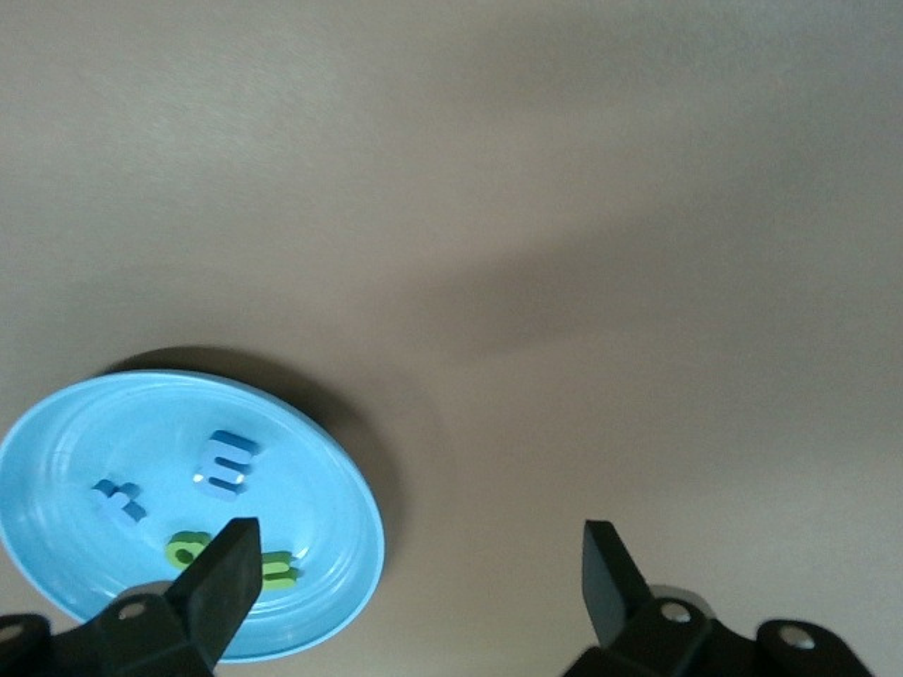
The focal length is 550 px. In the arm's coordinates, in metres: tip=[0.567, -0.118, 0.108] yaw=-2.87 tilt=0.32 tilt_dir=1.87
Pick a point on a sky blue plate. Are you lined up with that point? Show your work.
Sky blue plate: pixel (85, 425)
Where the gripper would land: (431, 375)
Error right in the picture ≈ -0.177 m
Error up in the picture ≈ -0.021 m
Picture right, in the arm's axes = (cos(yaw), sin(yaw)) = (cos(-2.87), sin(-2.87)) = (-0.963, -0.268)
Picture up, in the arm's axes = (-sin(yaw), cos(yaw)) = (0.268, -0.963)
Move = error right · picture right + error up · picture up = -0.177 · (-0.963, -0.268) + (-0.021) · (0.268, -0.963) = (0.165, 0.068) m
Target = tip + move = (0.567, -0.118) + (0.165, 0.068) = (0.732, -0.050) m
Distance to move = √(0.165² + 0.068²) = 0.178 m
Lined up (within 0.02 m)? 0.178 ≥ 0.02, so no
